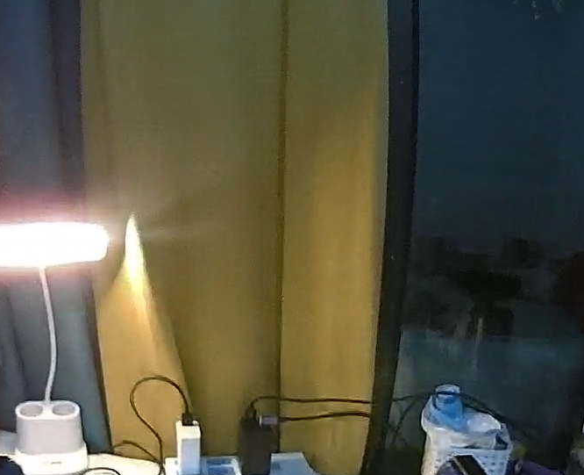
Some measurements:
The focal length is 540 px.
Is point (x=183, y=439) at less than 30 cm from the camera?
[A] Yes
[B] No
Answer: B
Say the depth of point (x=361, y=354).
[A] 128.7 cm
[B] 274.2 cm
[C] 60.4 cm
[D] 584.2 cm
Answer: C
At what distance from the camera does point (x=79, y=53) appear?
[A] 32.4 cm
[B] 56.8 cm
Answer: B
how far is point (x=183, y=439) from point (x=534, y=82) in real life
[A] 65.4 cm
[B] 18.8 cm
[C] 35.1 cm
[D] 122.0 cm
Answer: A
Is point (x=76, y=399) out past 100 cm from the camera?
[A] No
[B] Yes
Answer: A
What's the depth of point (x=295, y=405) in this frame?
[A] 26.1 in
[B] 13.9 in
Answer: A
